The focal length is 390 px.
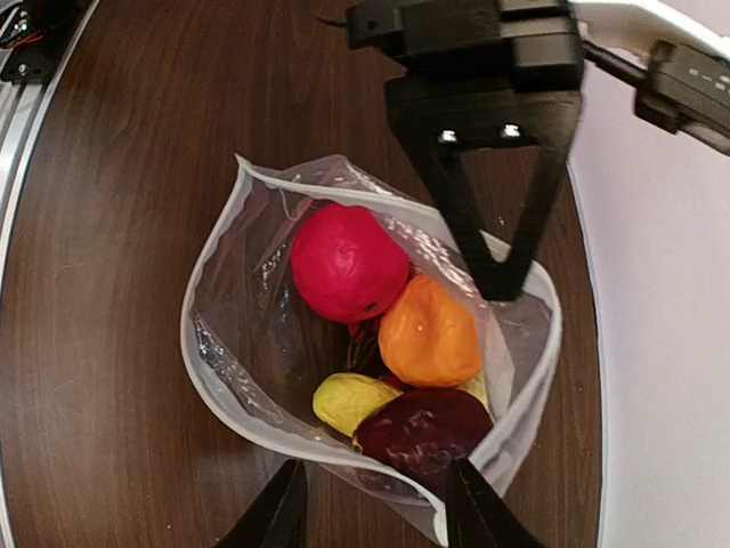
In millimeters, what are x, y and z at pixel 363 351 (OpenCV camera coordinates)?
(-6, 68, 327)

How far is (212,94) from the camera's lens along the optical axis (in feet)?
1.148

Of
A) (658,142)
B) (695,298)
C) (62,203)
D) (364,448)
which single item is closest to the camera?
(364,448)

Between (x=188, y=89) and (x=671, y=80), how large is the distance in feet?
1.316

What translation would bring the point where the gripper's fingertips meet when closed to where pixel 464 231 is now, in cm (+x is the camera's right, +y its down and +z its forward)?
(3.3, -6.9, 4.6)

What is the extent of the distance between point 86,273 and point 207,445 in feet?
0.579

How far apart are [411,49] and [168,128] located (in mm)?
317

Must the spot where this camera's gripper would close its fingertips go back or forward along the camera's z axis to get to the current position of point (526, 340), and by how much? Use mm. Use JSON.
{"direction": "forward", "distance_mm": 43}

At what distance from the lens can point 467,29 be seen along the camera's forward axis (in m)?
0.087

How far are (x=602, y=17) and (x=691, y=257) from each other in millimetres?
453

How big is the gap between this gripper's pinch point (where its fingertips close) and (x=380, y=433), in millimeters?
120

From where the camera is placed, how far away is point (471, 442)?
198mm

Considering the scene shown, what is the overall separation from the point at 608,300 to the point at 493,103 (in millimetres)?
509

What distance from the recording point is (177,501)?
25.2 cm

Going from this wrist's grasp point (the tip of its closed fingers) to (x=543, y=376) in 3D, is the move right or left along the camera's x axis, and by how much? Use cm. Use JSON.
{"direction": "right", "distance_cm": 5.9}

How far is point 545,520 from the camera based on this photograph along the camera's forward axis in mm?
384

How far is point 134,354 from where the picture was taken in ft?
0.884

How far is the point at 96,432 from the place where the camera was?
24.0 cm

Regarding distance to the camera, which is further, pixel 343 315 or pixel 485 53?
pixel 343 315

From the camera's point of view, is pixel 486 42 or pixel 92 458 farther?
pixel 92 458

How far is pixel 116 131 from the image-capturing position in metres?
0.301

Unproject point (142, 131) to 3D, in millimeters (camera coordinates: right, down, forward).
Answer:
(-220, -134, 311)

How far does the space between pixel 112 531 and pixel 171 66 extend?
0.451 m

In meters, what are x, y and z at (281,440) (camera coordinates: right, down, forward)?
(-0.041, 0.078, 0.164)

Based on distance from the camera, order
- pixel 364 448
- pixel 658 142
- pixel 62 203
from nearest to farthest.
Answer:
pixel 364 448
pixel 62 203
pixel 658 142

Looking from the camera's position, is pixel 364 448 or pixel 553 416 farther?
pixel 553 416

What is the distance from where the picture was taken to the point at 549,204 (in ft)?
0.395
